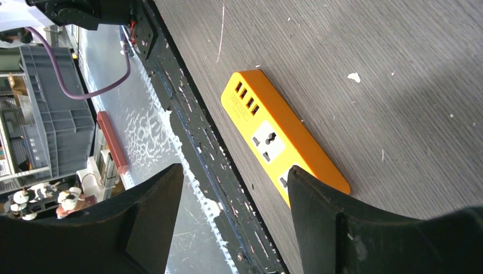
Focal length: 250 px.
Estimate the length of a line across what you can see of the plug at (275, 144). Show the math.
Real size ~ 5.6 cm
Opposite edges: (257, 158), (302, 125)
Size in the image = sqrt((302 - 257)**2 + (158 - 125)**2) = 56 px
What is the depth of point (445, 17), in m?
0.147
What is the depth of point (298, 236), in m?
0.123
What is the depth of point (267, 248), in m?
0.326
